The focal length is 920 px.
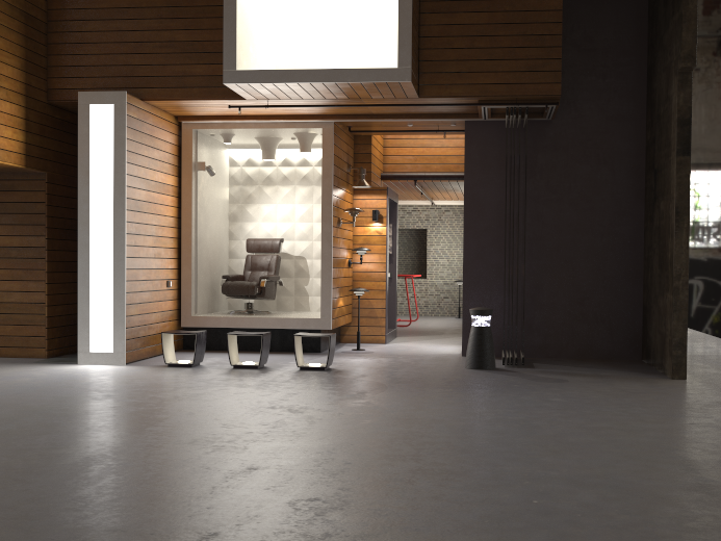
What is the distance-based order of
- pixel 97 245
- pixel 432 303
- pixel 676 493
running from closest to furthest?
pixel 676 493
pixel 97 245
pixel 432 303

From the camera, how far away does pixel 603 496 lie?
15.1ft

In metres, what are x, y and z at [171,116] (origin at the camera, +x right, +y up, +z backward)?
(-2.42, 1.97, -11.91)

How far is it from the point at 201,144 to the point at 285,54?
1.87 m

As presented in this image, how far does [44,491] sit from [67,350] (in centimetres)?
728

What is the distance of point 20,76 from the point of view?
10519 millimetres

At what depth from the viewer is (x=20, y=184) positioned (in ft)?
36.7

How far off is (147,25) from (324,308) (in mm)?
4044

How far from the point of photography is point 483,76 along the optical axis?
1037cm

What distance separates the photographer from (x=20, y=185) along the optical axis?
11.2 metres

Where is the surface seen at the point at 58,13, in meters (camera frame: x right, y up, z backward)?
(-3.57, 3.05, -11.10)

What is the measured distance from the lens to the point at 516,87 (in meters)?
10.3

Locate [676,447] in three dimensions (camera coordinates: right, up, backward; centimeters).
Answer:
(205, -115, -588)

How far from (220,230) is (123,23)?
11.3 feet

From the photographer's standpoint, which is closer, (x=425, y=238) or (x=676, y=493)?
(x=676, y=493)

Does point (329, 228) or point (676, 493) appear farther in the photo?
point (329, 228)

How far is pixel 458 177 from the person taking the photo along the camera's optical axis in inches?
569

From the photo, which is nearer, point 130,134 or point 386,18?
point 130,134

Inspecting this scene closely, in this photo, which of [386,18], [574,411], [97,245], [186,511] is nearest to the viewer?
[186,511]

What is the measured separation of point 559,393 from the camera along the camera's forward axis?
27.5ft

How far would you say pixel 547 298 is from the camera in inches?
459

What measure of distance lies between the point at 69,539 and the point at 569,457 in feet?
9.91

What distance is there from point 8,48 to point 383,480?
24.7ft
